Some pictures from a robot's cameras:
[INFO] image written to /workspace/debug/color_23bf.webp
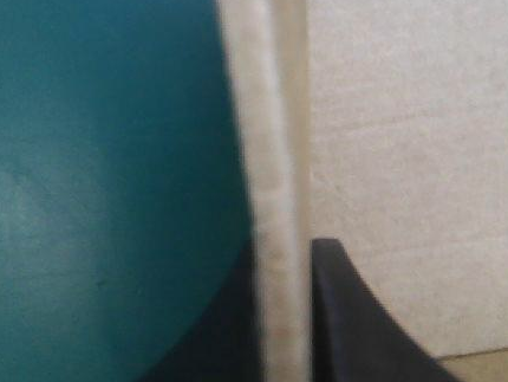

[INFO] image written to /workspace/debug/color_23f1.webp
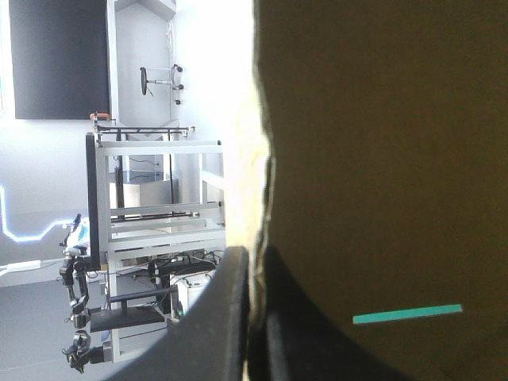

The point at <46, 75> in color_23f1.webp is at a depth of 186 inches.
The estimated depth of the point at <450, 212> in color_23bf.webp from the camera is 6 inches.
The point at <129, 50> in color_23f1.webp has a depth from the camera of 207 inches.
